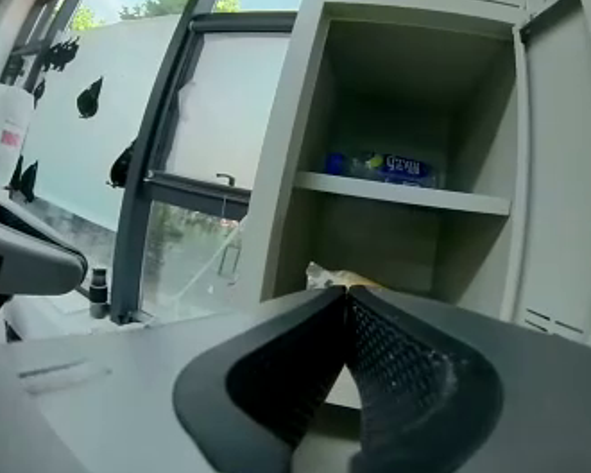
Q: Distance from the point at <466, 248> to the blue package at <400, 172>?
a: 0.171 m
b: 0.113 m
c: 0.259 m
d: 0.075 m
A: a: 0.171 m
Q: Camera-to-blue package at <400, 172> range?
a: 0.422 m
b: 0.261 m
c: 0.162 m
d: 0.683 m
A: a: 0.422 m
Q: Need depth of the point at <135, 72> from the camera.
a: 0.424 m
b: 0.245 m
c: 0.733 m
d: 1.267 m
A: d: 1.267 m
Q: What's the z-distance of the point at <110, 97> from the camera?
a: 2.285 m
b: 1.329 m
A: b: 1.329 m
